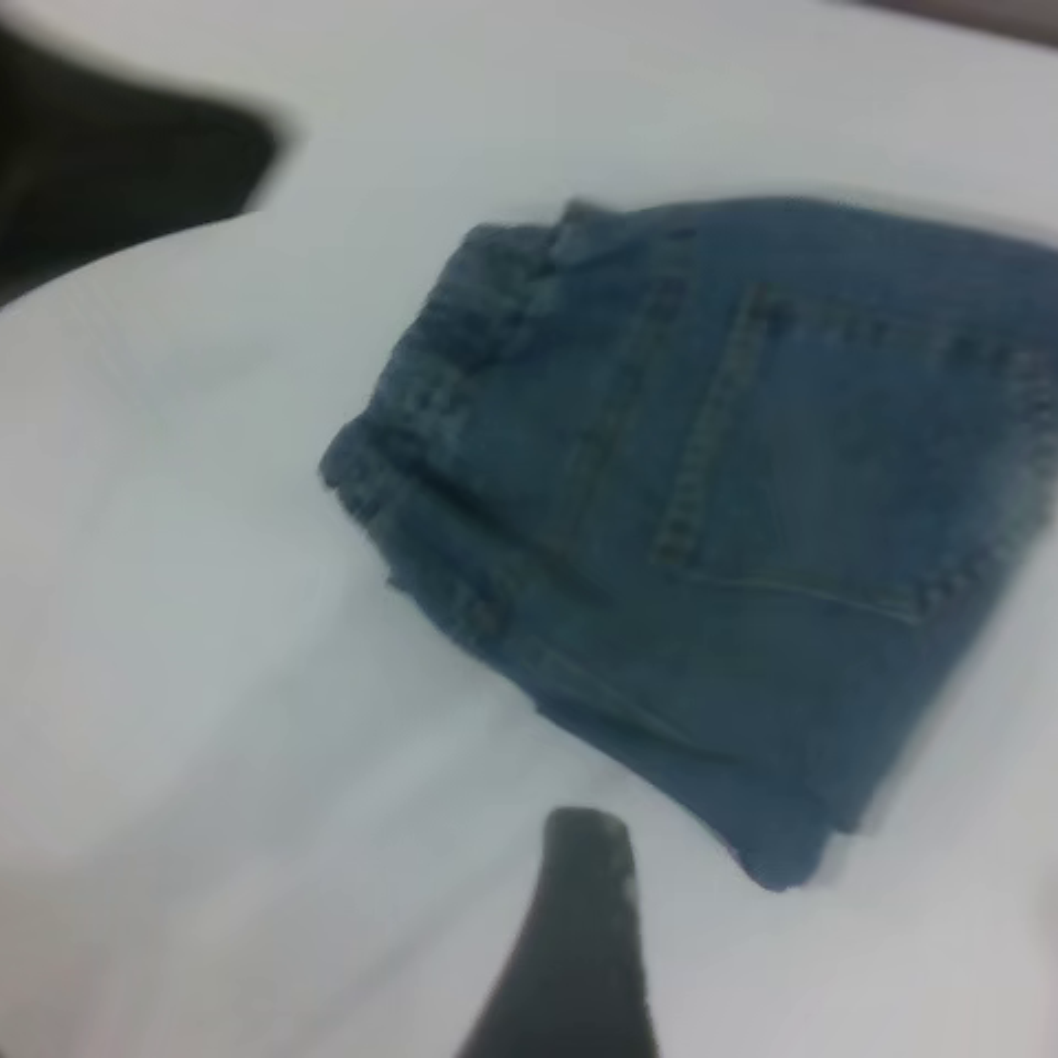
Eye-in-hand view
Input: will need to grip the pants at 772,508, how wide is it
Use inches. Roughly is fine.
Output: About 11 inches across.
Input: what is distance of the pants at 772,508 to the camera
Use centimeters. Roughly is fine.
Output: Around 53 centimeters.
